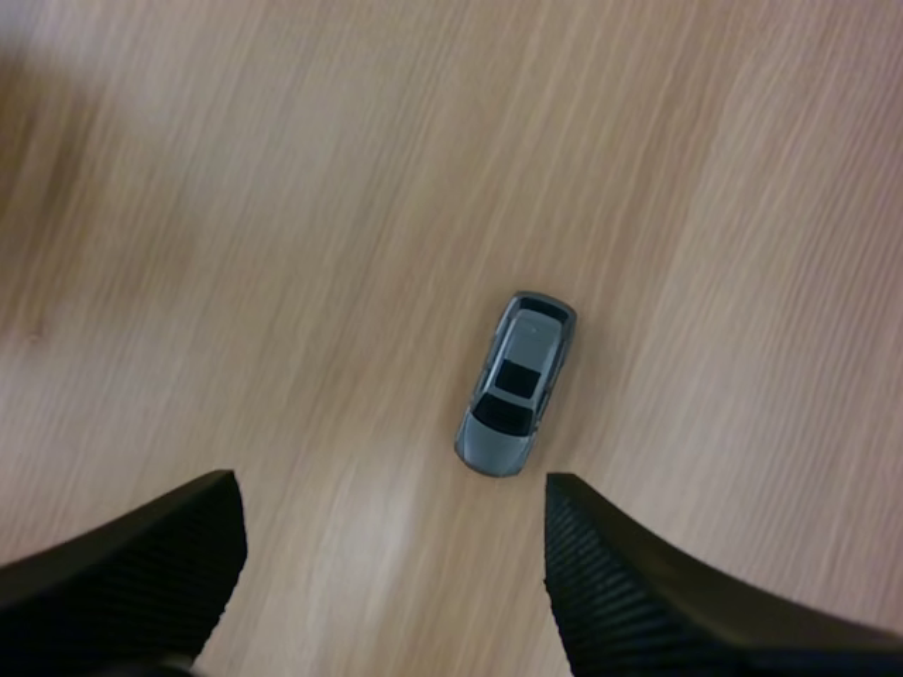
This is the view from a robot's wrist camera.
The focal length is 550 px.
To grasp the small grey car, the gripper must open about 25 mm.
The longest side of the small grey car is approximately 69 mm.
